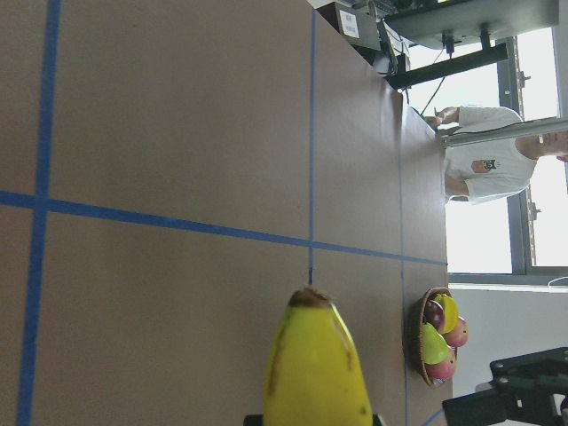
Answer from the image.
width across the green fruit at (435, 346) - 5.4 cm.
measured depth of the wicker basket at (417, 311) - 95.3 cm.
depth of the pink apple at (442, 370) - 93.6 cm.
